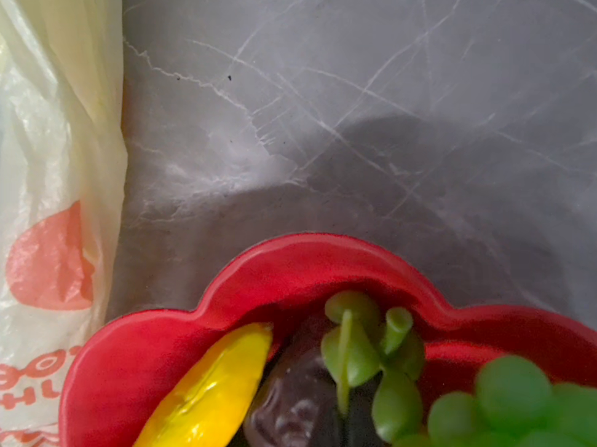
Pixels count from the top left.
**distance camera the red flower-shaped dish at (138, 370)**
0.178m

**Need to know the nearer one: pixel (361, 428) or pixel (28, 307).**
pixel (361, 428)

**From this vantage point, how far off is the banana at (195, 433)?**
0.151m

